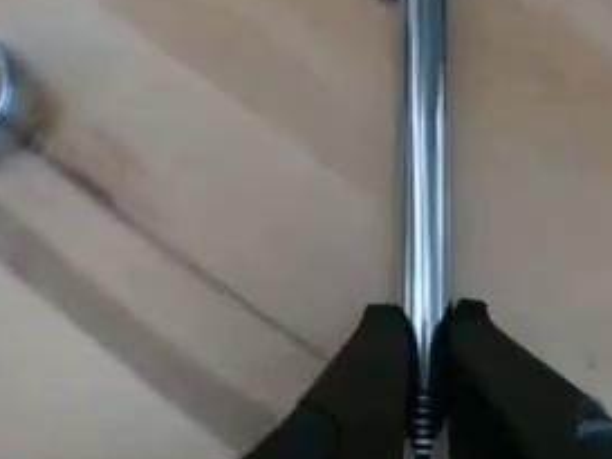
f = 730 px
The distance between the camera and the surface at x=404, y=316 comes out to 9.5 cm.
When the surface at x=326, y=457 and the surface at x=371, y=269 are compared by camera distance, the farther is the surface at x=371, y=269.
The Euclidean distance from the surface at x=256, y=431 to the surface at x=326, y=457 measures 2.5 cm.
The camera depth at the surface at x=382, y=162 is 9.5 cm.
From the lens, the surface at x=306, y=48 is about 9.8 cm away.
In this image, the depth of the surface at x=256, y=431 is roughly 8.6 cm.
